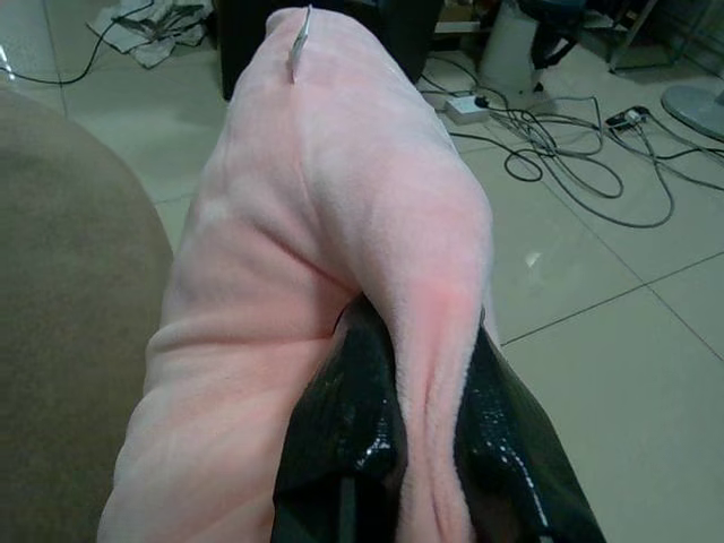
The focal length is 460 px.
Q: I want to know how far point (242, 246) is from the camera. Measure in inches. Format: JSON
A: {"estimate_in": 4.9}
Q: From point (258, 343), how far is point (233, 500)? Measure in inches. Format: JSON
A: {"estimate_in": 1.5}
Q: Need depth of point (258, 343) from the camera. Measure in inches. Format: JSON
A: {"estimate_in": 4.6}
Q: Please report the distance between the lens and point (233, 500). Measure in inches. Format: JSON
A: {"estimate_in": 3.5}
